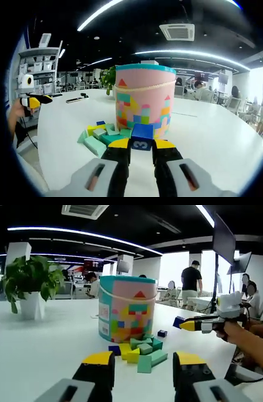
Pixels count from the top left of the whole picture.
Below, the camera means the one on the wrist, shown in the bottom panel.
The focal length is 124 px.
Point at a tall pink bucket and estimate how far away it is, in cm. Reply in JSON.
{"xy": [127, 308], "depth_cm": 34.5}
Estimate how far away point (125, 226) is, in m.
3.566
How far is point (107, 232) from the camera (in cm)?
399.1
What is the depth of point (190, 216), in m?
2.563
